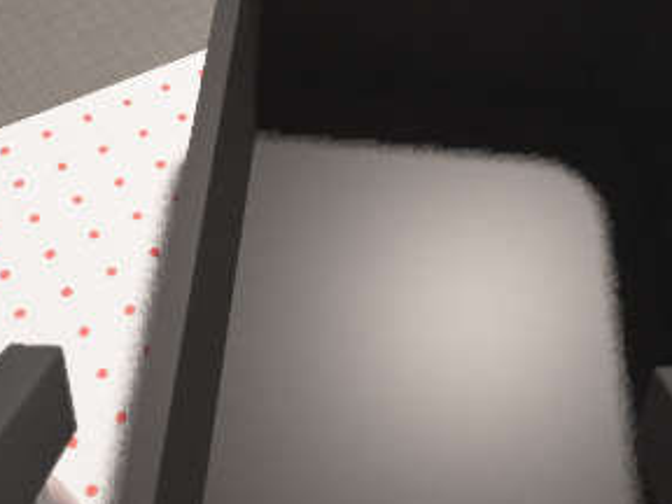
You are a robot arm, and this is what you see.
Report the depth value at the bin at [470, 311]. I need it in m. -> 0.270 meters
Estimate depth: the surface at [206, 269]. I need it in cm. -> 20.1 centimeters
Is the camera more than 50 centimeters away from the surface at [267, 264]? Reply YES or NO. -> NO
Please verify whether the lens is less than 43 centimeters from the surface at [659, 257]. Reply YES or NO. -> YES
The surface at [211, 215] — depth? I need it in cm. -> 20.1 centimeters
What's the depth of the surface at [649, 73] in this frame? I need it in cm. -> 27.8 centimeters
